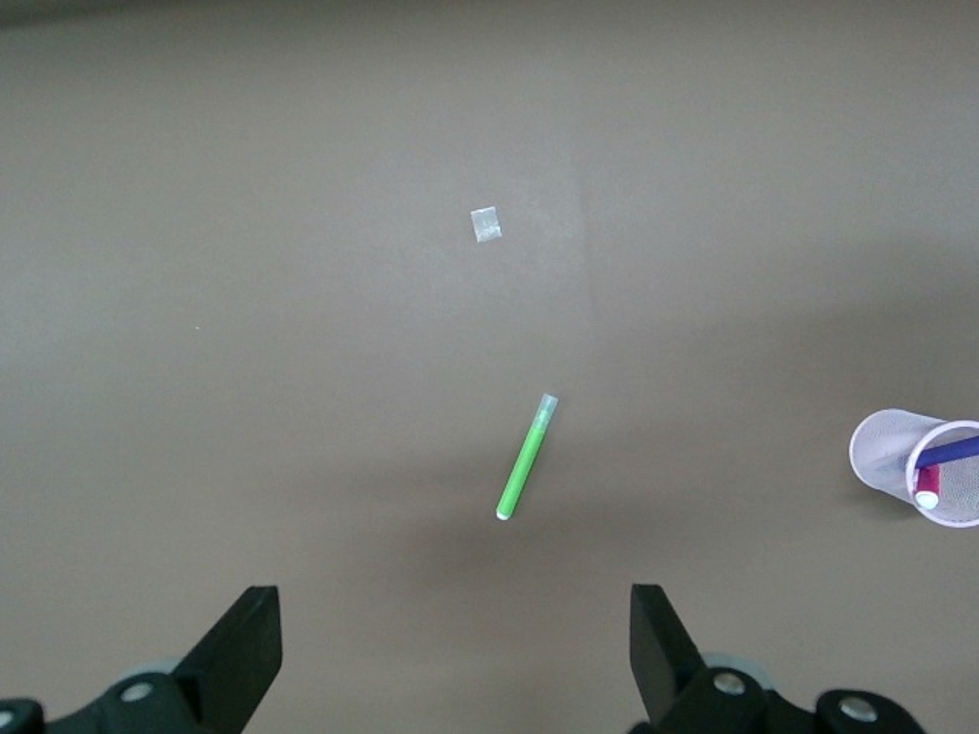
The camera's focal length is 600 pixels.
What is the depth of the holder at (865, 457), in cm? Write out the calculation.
Actual size ~ 7.9 cm
Opposite edges: (910, 505), (923, 417)
Size in the image = sqrt((923 - 910)**2 + (505 - 417)**2) = 89 px
Distance = focal length * actual size / size in the image = 600 * 7.9 / 89 = 53.3 cm
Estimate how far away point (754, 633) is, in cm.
59.5
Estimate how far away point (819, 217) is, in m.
0.56
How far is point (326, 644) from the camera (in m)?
0.61
